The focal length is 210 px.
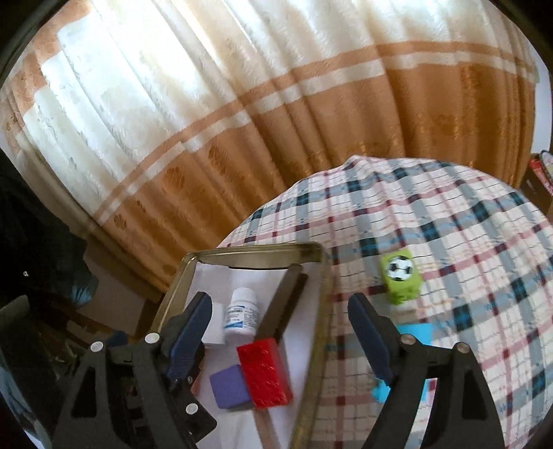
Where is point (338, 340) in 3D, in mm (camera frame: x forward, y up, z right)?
(181, -99, 57)

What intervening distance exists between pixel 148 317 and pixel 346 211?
4.799ft

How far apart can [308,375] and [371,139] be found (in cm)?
47.3

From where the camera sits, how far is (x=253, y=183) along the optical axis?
0.610 meters

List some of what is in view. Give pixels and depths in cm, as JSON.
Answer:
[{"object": "red brick", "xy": [264, 373], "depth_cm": 15.0}]

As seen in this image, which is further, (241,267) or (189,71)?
(189,71)

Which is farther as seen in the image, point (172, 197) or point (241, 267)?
point (172, 197)

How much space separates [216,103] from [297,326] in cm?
49.5

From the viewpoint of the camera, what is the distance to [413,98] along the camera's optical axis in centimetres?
32.9

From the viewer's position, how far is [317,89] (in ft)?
1.147

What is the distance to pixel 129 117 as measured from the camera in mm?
419

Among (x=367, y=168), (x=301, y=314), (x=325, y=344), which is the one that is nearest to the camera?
(x=325, y=344)

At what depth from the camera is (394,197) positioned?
248 mm

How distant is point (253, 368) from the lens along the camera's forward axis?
0.507 ft

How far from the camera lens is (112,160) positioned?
0.504m

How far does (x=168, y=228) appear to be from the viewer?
72.2 centimetres

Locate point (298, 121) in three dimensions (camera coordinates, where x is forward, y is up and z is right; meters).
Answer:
(0.420, 0.260, 0.042)

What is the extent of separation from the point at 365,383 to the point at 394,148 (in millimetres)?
454
